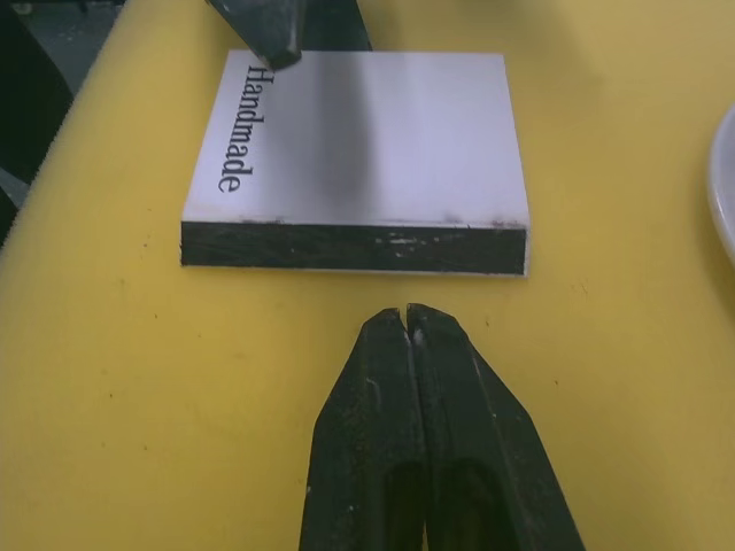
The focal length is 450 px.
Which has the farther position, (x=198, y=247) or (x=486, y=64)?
(x=486, y=64)

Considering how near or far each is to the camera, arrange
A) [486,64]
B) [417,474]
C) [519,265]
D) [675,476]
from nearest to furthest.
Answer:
1. [417,474]
2. [675,476]
3. [519,265]
4. [486,64]

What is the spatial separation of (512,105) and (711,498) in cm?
11.0

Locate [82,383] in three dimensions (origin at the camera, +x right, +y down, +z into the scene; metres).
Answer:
(-0.065, 0.025, 0.102)

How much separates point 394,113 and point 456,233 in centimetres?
4.3

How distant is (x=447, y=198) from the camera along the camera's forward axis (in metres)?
0.12

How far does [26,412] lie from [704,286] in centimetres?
16.2

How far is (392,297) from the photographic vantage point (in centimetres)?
10.5

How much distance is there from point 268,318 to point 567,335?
0.228 ft

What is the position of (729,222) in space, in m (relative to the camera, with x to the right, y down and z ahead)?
(0.084, -0.012, 0.103)

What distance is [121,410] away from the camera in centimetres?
9.8

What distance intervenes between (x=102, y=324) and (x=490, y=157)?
0.11 meters

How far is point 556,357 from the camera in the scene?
0.10 meters

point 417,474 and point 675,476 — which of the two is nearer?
point 417,474

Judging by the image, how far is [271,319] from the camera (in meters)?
0.10

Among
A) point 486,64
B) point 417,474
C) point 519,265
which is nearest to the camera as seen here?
point 417,474

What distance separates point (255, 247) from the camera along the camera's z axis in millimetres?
112

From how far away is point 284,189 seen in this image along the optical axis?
0.385ft

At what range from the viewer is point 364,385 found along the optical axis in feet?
0.23

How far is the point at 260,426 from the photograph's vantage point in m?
0.09

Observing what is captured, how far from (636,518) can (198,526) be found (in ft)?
0.28

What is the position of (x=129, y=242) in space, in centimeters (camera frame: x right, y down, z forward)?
(-6.4, -0.8, 12.0)

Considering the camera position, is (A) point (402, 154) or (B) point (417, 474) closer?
(B) point (417, 474)
